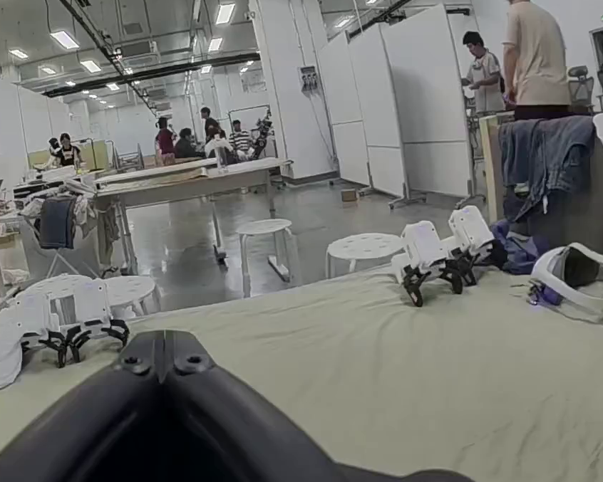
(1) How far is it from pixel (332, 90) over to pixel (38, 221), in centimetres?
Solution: Somewhere around 453.1 centimetres.
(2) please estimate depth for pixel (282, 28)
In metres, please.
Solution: Around 5.845 metres.
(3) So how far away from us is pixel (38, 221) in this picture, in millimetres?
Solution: Close to 2036 millimetres.
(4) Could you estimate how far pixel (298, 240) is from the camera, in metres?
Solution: Looks like 3.619 metres.
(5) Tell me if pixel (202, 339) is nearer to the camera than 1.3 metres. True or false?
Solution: true
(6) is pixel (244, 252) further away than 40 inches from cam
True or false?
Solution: true
